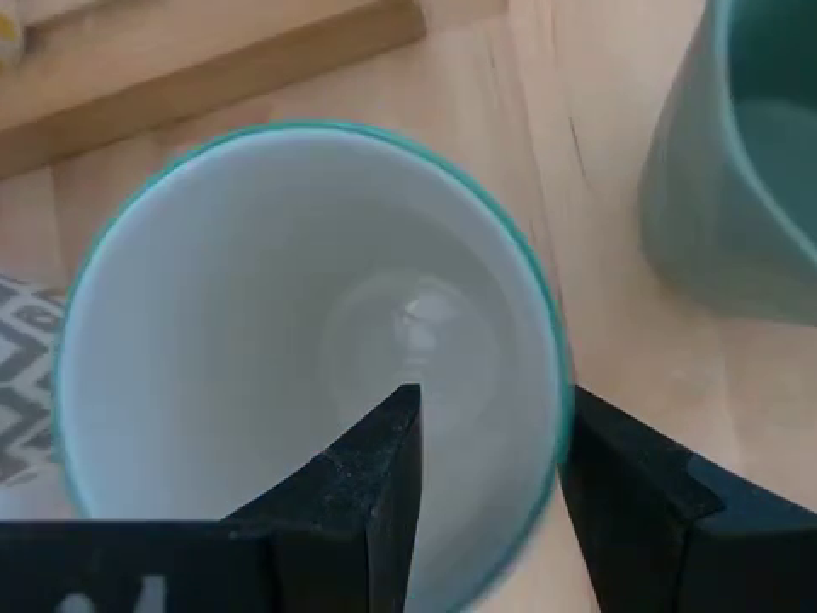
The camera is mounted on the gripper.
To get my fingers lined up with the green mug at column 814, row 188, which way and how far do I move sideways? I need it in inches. Right 4.2 in.
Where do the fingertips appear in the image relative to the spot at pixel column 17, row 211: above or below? Below.
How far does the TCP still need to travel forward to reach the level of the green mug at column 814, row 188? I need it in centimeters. 7.7 cm.
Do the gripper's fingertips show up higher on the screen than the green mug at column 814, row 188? No.
